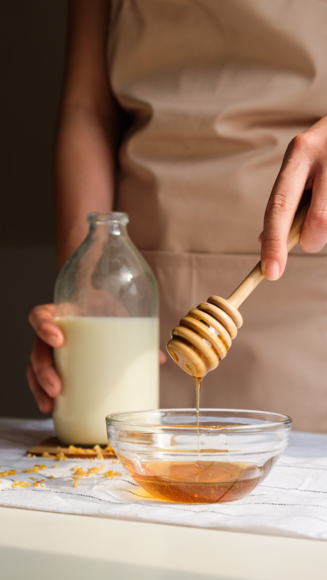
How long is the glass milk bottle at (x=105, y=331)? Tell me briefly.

Approximately 21.8 centimeters.

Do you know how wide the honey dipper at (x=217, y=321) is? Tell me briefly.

It's about 3.4 centimeters across.

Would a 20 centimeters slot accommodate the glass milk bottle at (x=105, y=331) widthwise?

Yes.

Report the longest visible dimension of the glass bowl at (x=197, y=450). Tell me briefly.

I'd say 11.8 centimeters.

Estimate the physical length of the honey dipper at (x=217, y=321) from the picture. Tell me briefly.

My estimate is 15.1 centimeters.

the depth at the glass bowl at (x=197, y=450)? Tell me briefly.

Depth: 62.8 centimeters.

